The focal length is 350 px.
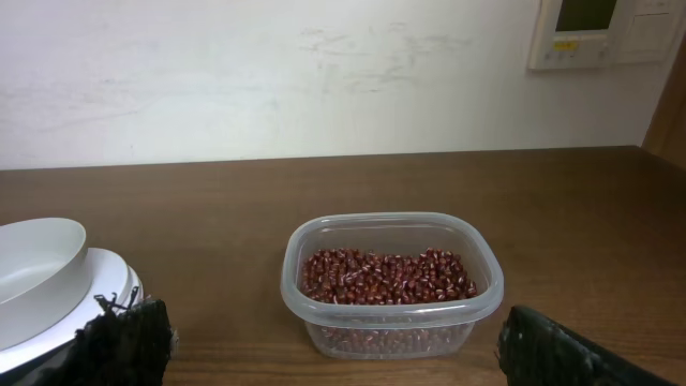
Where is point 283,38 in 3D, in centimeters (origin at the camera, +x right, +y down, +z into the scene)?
(-8.8, -23.9, 53.8)

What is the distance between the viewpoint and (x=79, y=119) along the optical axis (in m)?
0.593

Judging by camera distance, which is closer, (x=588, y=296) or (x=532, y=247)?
(x=588, y=296)

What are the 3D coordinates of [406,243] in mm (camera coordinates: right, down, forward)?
(61, 48, 321)

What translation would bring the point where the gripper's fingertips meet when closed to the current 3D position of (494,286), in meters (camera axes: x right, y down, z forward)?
(0.106, 0.030, 0.142)

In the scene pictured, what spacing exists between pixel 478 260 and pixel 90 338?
0.846 feet

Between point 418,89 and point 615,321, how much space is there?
16.26 inches

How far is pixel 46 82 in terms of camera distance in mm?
564

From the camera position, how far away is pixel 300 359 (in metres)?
0.274

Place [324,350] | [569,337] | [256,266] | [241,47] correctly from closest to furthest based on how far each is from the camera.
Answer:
[569,337] → [324,350] → [256,266] → [241,47]

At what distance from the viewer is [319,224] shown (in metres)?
0.312

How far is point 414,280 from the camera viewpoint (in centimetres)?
27.4

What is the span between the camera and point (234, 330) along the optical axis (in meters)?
0.301

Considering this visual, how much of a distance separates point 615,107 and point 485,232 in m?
0.406

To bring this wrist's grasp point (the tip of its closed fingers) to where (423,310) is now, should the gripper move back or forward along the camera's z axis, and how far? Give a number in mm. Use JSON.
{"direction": "forward", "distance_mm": 129}

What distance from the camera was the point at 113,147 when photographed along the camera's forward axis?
0.618 metres

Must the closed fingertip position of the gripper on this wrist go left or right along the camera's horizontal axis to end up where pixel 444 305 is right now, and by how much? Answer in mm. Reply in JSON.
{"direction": "right", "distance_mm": 69}

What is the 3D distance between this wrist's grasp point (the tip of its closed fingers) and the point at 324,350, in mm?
196

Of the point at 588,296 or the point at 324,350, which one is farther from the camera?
the point at 588,296

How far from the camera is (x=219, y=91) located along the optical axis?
0.574m

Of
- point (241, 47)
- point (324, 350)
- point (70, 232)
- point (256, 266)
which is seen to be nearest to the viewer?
point (324, 350)

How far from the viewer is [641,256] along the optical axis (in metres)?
0.365

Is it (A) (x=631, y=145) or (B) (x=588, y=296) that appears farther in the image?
(A) (x=631, y=145)

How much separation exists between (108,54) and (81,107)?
0.112 metres

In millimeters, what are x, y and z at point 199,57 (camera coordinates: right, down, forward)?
(-222, -214, 549)

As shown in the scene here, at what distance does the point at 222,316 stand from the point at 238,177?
0.293m

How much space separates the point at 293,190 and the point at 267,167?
3.92 inches
